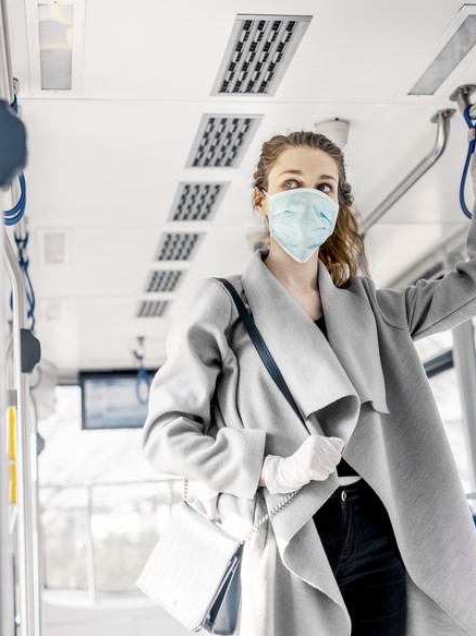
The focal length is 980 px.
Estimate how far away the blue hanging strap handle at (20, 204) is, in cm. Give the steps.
Edges: (17, 94), (8, 226)
Actual span ≈ 37.0 cm
Apparent span = √((17 − 8)² + (226 − 94)²) = 132 px
Depth = focal length × actual span / apparent span = 980 × 37.0 / 132 = 274.7 cm
